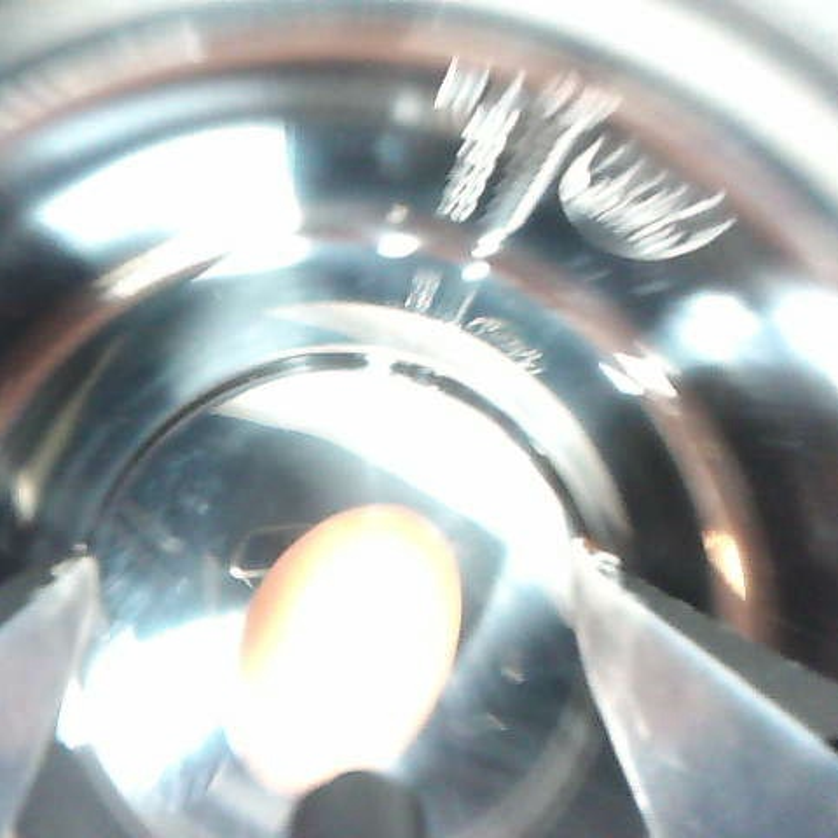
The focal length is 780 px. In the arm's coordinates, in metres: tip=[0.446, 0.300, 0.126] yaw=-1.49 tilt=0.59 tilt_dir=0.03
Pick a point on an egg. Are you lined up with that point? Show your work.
Egg: at (355, 615)
Where the gripper would land: (340, 572)
Offset right in the picture ≈ 0.003 m
Offset up in the picture ≈ -0.008 m
Picture right, in the arm's axes = (cos(yaw), sin(yaw)) = (cos(-1.49), sin(-1.49)) = (0.081, -0.997)
Picture up, in the arm's axes = (-sin(yaw), cos(yaw)) = (0.997, 0.081)
Move = offset right × picture right + offset up × picture up = 0.003 × (0.081, -0.997) + (-0.008) × (0.997, 0.081) = (-0.008, -0.004) m
New position = tip + move = (0.446, 0.300) + (-0.008, -0.004) = (0.438, 0.296) m
Length of the move = √((-0.008)² + (-0.004)²) = 0.009 m
Lined up (within 0.02 m)? 0.009 < 0.02, so yes
